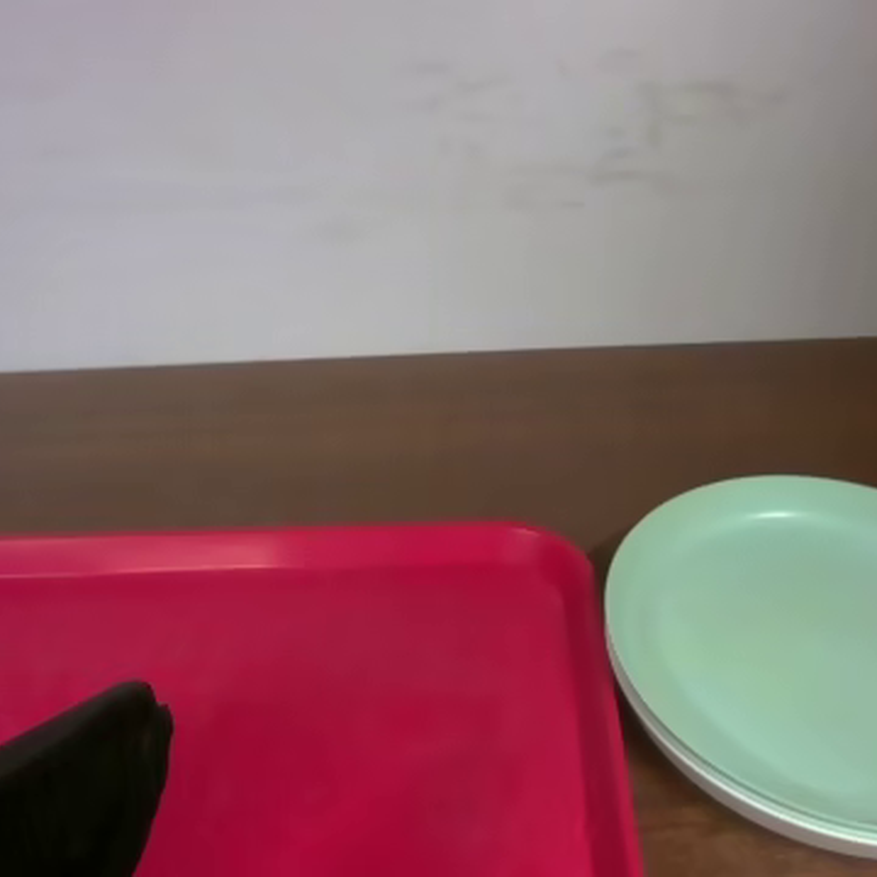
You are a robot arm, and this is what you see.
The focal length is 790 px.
### What distance along the pointing axis separates the jaws from the red tray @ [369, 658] in mm?
About 193 mm.

### Determine if the plate @ [814, 605] is positioned left of the end effector. (Y/N)
N.

### What side-to-side motion aligns the claw with the red tray in mm?
Left: 73 mm.

